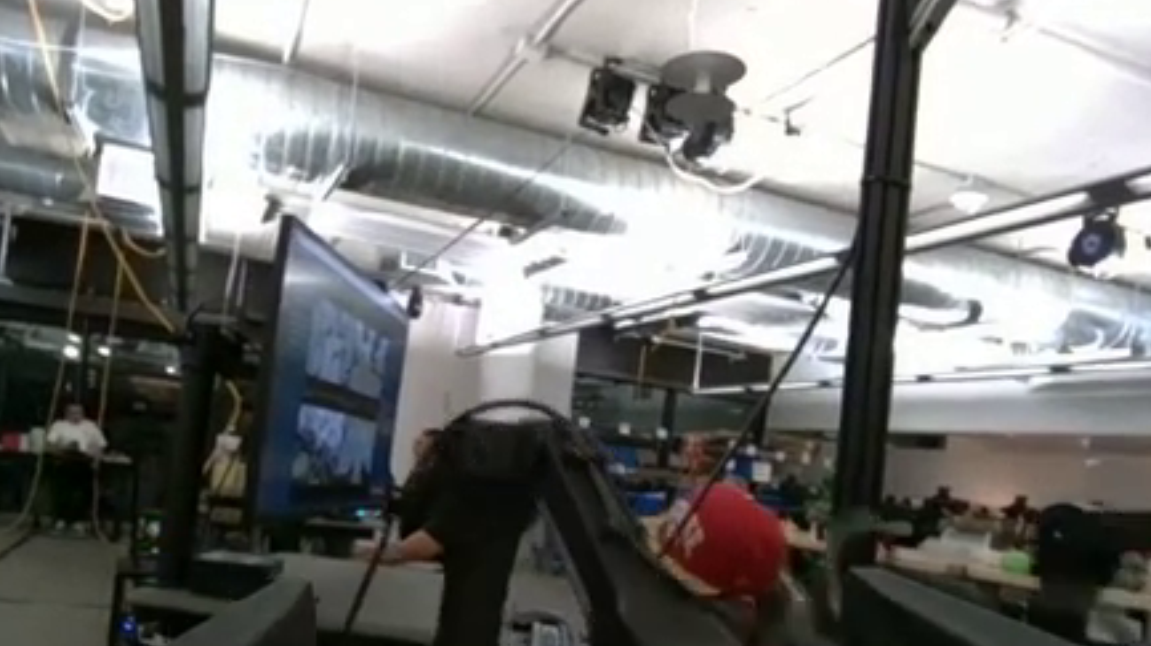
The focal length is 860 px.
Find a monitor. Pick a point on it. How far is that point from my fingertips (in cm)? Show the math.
Where the fingertips would meet: pixel (572, 599), depth ≈ 11.0 cm
Monitor: pixel (341, 323), depth ≈ 140.4 cm
Forward = object depth - fingertip depth = 140.4 - 11.0 = 129.4 cm
Right of the fingertips ≈ -25.7 cm
Down from the fingertips ≈ -22.5 cm
Distance = sqrt(forward^2 + right^2 + down^2) = sqrt(129.4^2 + (-25.7)^2 + (-22.5)^2) = 133.8 cm
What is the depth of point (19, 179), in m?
4.678
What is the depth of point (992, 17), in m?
3.147
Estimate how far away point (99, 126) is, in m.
4.114
